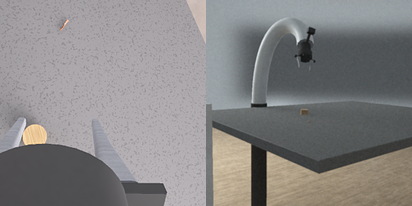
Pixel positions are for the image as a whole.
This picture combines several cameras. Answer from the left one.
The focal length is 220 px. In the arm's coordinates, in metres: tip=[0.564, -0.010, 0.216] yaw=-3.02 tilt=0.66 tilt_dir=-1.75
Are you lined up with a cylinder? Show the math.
Cylinder: at (34, 135)
Where the gripper would land if lowered straight down: (38, 129)
Offset right in the picture ~ -0.005 m
Offset up in the picture ~ -0.008 m
Picture right, in the arm's axes = (cos(yaw), sin(yaw)) = (cos(-3.02), sin(-3.02)) = (-0.993, -0.121)
Picture up, in the arm's axes = (-sin(yaw), cos(yaw)) = (0.121, -0.993)
Move = offset right * picture right + offset up * picture up = -0.005 * (-0.993, -0.121) + (-0.008) * (0.121, -0.993) = (0.004, 0.009) m
Goal = tip + move = (0.564, -0.010) + (0.004, 0.009) = (0.568, -0.001) m
Length of the move = sqrt(0.004**2 + 0.009**2) = 0.010 m
Lined up (within 0.02 m)? 0.010 < 0.02, so yes
